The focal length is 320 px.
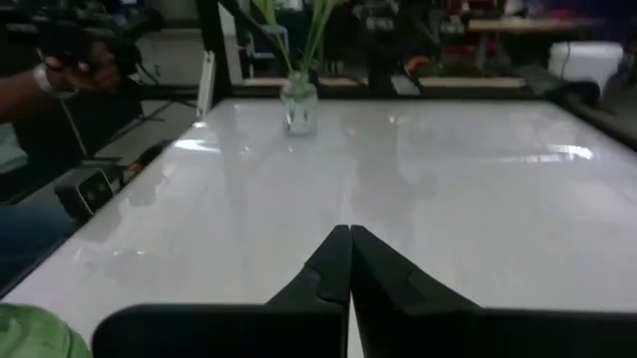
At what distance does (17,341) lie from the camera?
0.162m

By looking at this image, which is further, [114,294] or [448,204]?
[448,204]

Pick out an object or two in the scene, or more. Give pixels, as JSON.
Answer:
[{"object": "clear vase", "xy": [298, 104]}]

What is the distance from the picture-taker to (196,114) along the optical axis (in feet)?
2.144

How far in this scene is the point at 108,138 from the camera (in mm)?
2625

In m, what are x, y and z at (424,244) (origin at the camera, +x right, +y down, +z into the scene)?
(0.105, 0.064, 0.323)

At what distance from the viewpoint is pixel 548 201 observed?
381mm

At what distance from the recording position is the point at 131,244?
0.326m

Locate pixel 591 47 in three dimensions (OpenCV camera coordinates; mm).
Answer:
(2052, -1010, 2402)

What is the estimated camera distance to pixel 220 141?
541 millimetres

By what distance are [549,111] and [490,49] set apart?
318.3 centimetres

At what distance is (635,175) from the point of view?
1.406 feet

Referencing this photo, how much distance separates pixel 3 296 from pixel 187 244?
14.9 centimetres

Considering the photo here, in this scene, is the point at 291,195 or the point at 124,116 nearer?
the point at 291,195

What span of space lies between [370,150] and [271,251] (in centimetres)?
25.4

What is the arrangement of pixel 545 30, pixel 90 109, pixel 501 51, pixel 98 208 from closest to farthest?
pixel 98 208 → pixel 90 109 → pixel 545 30 → pixel 501 51

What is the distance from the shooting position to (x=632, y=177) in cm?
42.4

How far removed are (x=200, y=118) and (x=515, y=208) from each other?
55.8cm
